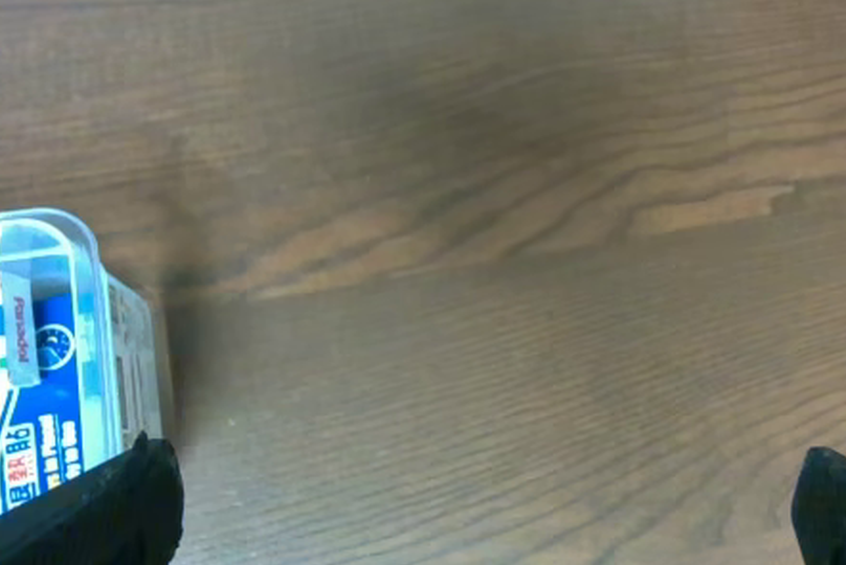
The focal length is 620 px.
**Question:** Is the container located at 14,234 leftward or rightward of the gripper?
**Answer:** Left.

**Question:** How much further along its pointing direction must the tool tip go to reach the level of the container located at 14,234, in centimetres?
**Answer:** About 15.9 cm.

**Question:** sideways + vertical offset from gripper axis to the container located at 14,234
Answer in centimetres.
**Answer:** Left by 19.2 cm, down by 2.0 cm.

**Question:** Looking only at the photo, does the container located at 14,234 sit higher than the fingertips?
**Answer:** Yes.

